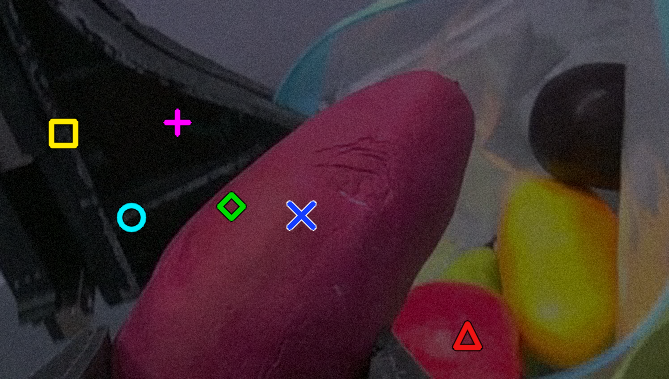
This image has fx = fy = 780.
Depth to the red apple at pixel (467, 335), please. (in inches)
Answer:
11.8in
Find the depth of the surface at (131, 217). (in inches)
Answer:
7.9in
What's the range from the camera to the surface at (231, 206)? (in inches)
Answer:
5.3in
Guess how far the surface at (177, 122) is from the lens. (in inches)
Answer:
8.0in
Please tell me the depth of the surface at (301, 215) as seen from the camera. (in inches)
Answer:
5.1in
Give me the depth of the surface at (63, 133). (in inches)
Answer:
7.2in
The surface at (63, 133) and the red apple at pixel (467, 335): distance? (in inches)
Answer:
7.1in
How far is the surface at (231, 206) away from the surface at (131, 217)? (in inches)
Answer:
3.0in
